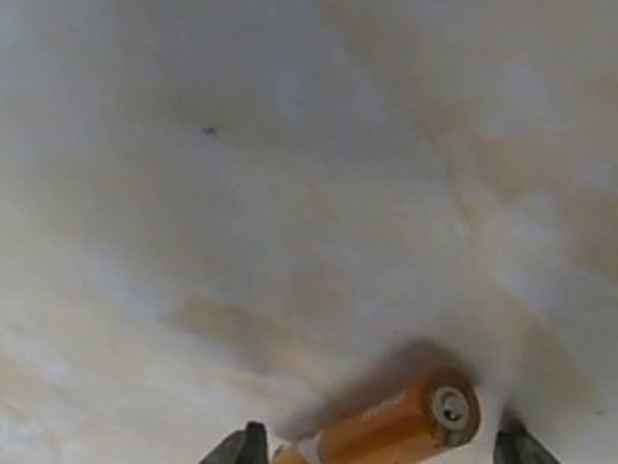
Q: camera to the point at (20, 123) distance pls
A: The point at (20, 123) sits about 127 mm away.
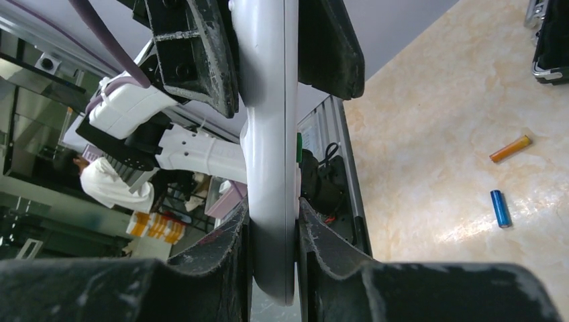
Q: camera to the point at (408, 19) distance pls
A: The point at (408, 19) sits about 597 mm away.
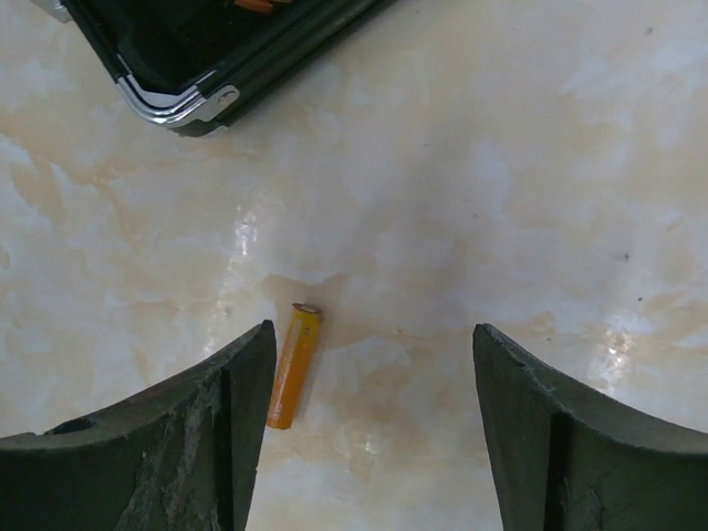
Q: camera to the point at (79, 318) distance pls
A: The point at (79, 318) sits about 185 mm away.
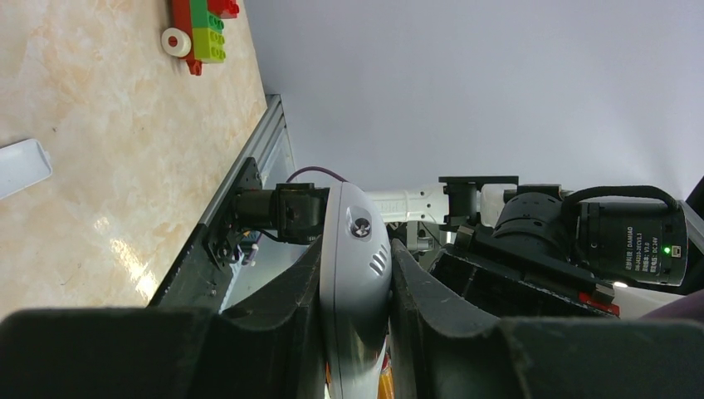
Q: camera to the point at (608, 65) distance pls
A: The point at (608, 65) sits about 668 mm away.
